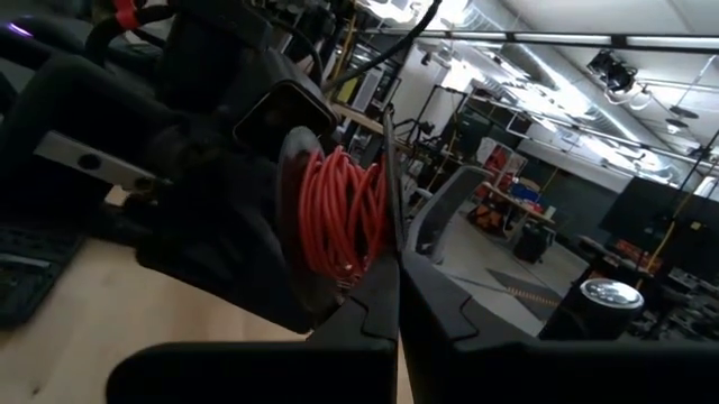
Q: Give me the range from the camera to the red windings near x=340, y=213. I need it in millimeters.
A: 118 millimeters.
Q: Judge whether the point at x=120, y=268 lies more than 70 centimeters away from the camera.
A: No.
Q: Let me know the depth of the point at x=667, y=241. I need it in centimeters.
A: 207.5 centimeters.
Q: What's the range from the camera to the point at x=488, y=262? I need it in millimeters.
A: 4688 millimeters.
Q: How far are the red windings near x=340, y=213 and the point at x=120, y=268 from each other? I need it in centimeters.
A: 47.4 centimeters.
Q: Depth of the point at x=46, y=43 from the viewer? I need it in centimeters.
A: 73.8 centimeters.
